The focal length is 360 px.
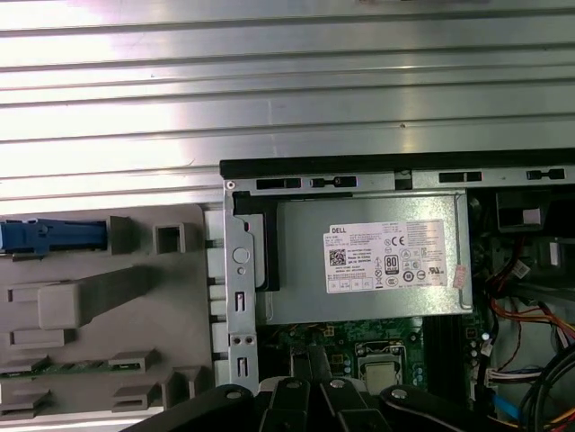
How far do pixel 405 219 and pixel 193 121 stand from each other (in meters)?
0.260

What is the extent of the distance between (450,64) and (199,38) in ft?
0.914

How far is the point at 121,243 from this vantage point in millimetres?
353

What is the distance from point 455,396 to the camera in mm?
359

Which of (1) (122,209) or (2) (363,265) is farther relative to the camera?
(1) (122,209)

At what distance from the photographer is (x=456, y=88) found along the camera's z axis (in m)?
0.391

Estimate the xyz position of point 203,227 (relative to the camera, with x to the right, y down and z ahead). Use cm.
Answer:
(-8.9, 0.7, 37.6)

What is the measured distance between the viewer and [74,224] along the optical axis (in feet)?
0.949

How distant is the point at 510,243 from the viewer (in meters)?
0.352

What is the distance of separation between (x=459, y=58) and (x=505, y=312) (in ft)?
0.900

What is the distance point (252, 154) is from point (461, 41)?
26.4 centimetres

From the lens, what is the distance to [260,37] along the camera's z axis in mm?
388

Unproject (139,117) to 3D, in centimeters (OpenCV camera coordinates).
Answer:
(-16.0, -11.1, 38.2)

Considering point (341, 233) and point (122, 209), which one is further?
point (122, 209)

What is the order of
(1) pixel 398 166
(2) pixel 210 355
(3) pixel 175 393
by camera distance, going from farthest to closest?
(2) pixel 210 355
(3) pixel 175 393
(1) pixel 398 166

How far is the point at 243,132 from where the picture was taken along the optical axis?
38.4 centimetres

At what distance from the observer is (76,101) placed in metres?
0.382

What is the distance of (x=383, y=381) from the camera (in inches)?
13.95

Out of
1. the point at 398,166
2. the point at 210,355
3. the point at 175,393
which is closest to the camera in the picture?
the point at 398,166

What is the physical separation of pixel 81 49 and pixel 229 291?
0.345 m

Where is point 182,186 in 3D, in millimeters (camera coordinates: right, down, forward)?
(-113, -36, 381)

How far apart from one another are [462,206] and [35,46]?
1.488 feet

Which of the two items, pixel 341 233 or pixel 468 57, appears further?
pixel 468 57
